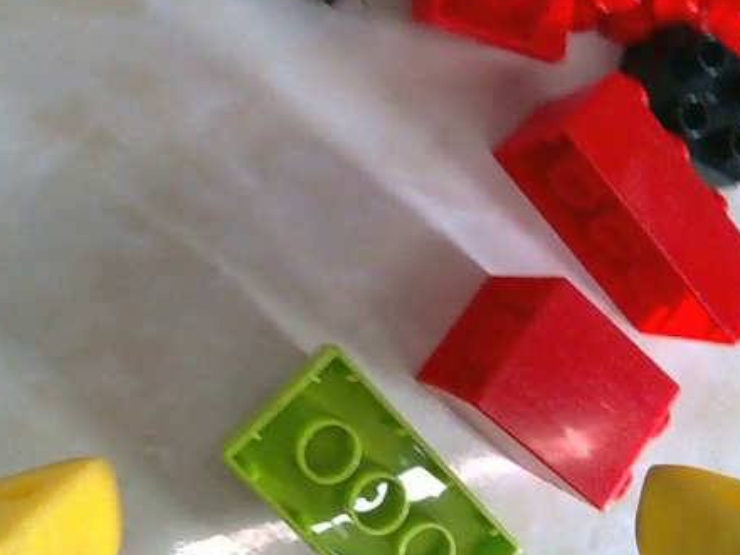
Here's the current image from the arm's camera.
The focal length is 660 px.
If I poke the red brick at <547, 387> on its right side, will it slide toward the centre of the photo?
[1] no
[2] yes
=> [2]
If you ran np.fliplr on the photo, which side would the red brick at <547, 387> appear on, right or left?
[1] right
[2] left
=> [2]
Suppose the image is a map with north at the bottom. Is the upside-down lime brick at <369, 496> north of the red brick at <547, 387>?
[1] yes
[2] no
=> [1]
